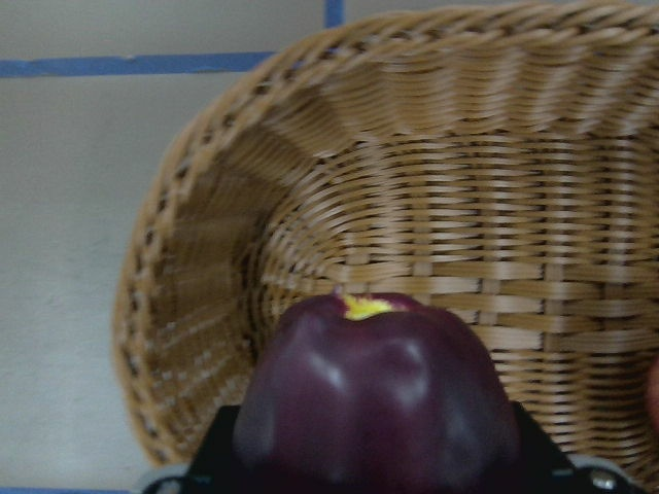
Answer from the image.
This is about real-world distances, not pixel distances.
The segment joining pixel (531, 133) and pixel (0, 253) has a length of 28.7 cm.
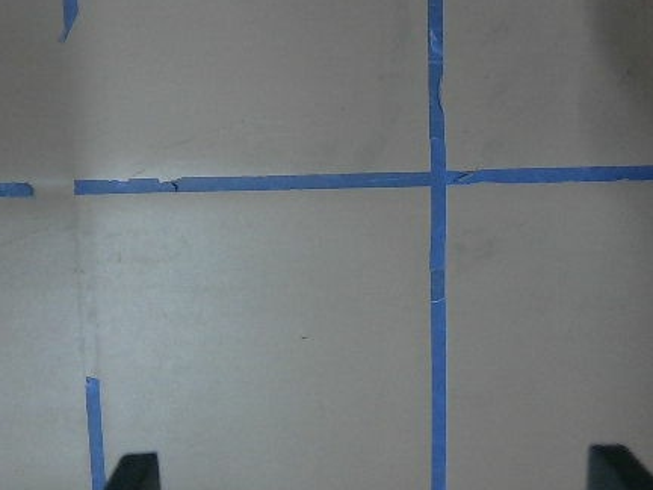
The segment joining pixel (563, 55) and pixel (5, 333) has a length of 42.6 cm.
